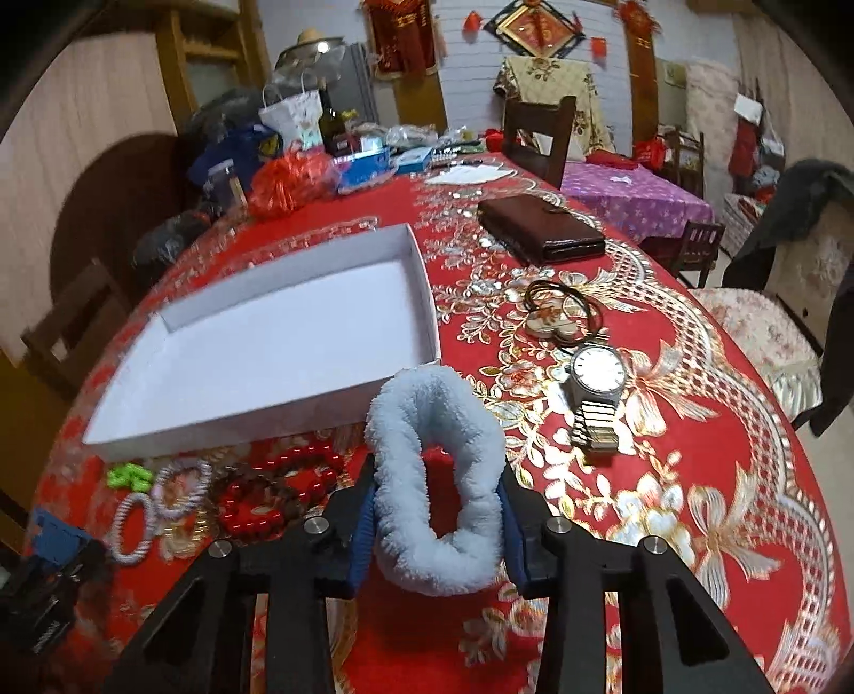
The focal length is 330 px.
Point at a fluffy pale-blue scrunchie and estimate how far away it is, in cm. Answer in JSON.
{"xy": [425, 405], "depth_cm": 11.8}
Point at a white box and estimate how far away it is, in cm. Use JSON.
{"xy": [289, 345], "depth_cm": 25.0}
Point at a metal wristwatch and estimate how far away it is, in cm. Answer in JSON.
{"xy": [594, 386], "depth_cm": 16.2}
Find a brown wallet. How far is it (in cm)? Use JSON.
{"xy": [540, 232], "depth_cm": 28.3}
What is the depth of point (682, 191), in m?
1.433
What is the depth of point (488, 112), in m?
2.009
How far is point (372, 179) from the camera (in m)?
0.600
